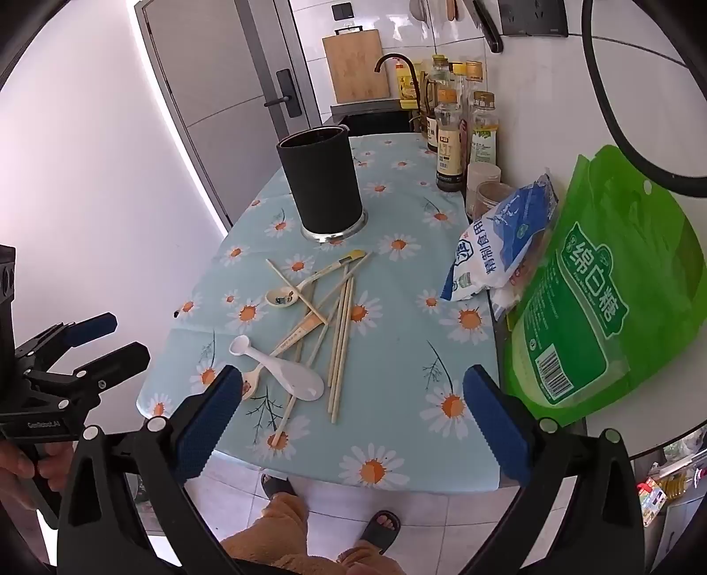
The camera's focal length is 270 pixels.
[request] I'd like the distance from the camera to pixel 535,112. (in inches) A rough figure will do. Leave out the unit.
[reply] 9
[request] I'd like the distance from the camera to pixel 346,439. (in inches) A rough figure will do. Leave out the unit.
[reply] 9
[request] I'd like the distance from the camera to pixel 517,158. (in inches) A rough figure will do. Leave out the unit.
[reply] 12
[request] I'd like the distance from the camera to pixel 514,345. (in inches) A rough figure will do. Leave out the unit.
[reply] 9
[request] I'd like the distance from the camera to pixel 176,206. (in inches) A rough figure will do. Leave out the unit.
[reply] 55
[request] I'd like the distance from the camera to pixel 483,389. (in inches) A rough figure will do. Leave out the unit.
[reply] 3
